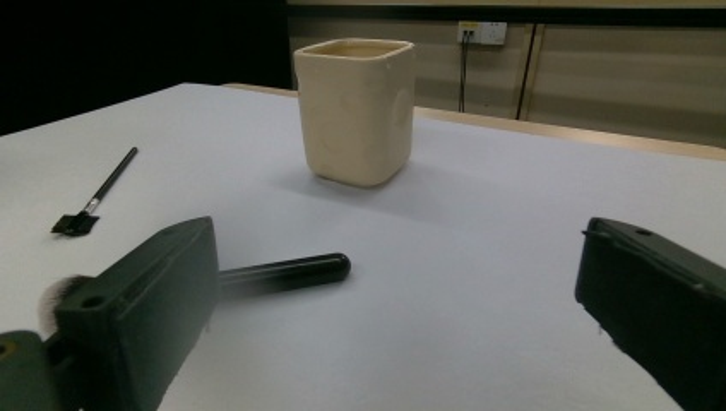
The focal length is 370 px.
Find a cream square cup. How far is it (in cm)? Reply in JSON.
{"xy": [357, 110], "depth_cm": 28.0}
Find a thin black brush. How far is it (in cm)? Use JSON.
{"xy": [93, 204], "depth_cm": 31.3}
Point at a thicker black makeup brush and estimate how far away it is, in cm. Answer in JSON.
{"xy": [283, 274], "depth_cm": 21.7}
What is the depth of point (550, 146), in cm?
38.5
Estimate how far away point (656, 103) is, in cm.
122.5
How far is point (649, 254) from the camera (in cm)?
6.8
